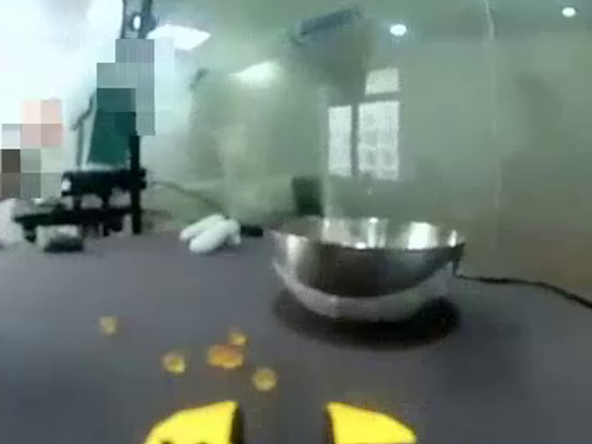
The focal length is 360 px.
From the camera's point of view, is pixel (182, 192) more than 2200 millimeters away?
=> Nope
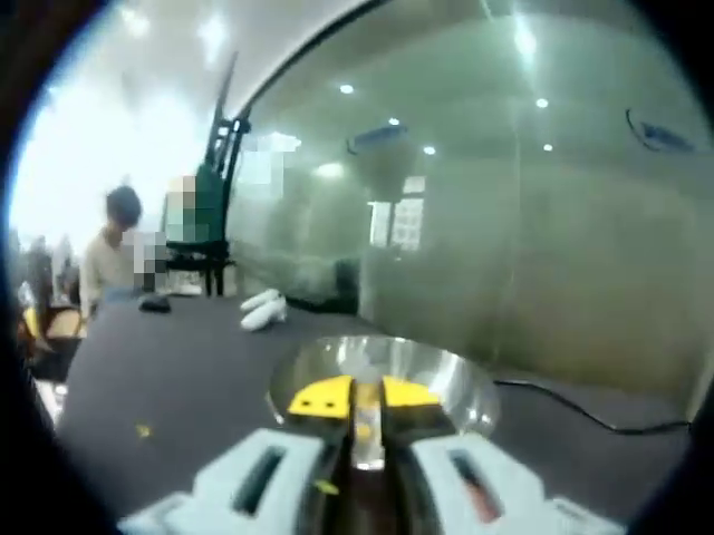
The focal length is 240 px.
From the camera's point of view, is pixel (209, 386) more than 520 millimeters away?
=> Nope
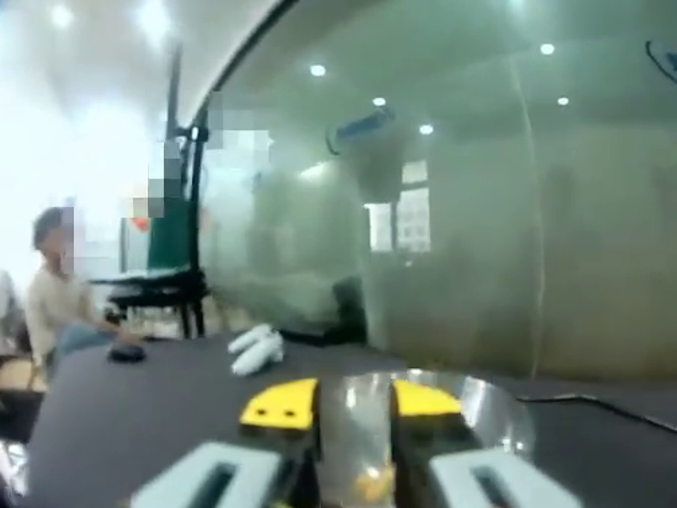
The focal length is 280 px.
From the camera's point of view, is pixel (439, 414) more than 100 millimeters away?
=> Nope
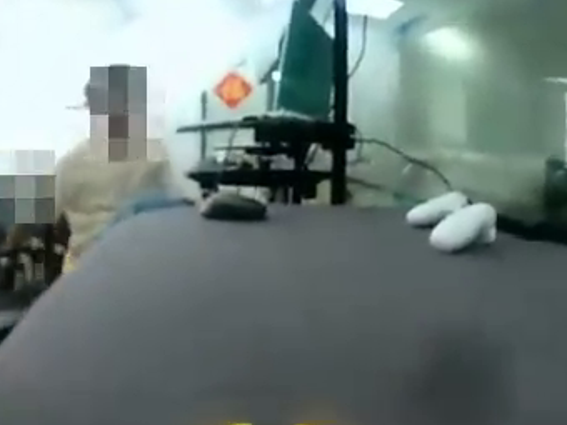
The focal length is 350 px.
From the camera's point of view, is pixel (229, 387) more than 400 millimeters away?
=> Nope
